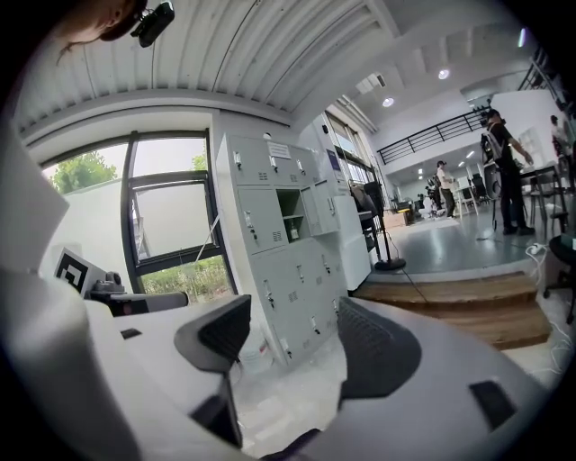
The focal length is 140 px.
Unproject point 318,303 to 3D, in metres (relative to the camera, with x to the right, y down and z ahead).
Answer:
(0.233, 0.618, 1.039)

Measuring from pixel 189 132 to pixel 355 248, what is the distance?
2.46 m

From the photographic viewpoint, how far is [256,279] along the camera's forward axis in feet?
2.59

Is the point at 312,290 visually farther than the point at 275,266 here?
Yes

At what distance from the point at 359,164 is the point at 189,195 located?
4794 mm

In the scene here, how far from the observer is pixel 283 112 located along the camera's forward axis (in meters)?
1.76

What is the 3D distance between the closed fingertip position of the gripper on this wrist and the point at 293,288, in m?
0.91

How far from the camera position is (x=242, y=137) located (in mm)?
896

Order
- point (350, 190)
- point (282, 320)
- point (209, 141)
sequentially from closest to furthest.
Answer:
point (282, 320), point (209, 141), point (350, 190)

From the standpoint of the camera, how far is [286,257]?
3.103ft

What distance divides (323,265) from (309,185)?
74.0cm

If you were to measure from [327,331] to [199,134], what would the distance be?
2639 millimetres

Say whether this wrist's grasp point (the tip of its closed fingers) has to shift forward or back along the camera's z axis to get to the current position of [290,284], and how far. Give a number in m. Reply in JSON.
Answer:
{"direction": "forward", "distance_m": 0.817}

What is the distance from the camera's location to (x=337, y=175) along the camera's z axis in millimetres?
2457

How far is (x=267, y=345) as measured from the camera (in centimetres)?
88.2

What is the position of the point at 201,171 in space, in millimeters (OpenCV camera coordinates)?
(-1007, -661, 1308)

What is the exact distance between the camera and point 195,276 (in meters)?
1.19

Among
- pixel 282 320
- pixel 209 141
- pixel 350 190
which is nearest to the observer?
pixel 282 320

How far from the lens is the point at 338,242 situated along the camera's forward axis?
132.4cm

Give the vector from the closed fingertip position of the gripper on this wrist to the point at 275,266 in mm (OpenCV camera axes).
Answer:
(-88, 189, 779)

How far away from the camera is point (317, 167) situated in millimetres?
1353

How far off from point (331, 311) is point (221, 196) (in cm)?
142.5

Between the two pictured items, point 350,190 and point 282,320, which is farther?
point 350,190

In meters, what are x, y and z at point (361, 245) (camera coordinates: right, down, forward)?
(0.832, 0.182, 1.477)

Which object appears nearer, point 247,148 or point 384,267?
point 247,148

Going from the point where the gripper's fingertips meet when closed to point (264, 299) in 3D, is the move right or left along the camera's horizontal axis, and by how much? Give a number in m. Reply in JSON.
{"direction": "left", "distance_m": 0.156}

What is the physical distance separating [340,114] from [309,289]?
18.660ft
